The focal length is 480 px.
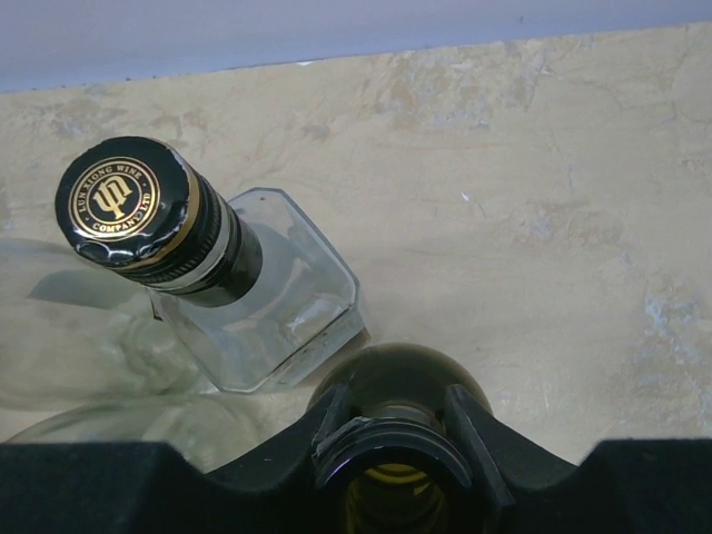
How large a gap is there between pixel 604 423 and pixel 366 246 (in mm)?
223

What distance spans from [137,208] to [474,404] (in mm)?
86

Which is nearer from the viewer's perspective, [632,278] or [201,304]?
[201,304]

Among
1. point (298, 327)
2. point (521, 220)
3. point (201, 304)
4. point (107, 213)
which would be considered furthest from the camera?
point (521, 220)

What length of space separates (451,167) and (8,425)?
388mm

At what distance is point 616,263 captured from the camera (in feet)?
1.189

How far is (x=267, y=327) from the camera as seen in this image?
16.8 cm

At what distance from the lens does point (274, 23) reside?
408 millimetres

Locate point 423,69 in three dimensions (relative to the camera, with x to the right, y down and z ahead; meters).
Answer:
(0.060, -0.173, 0.420)

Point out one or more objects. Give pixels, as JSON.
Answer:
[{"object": "square clear bottle", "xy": [260, 302]}]

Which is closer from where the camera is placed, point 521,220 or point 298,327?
point 298,327

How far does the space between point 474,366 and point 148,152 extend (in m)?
0.300

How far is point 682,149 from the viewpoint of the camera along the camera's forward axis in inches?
14.95

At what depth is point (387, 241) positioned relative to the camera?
1.261ft

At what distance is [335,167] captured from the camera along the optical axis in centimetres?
40.4

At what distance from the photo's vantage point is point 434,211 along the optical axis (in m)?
0.387

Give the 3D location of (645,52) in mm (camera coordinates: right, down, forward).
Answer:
(258, -191, 405)

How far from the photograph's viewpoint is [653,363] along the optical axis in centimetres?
34.2
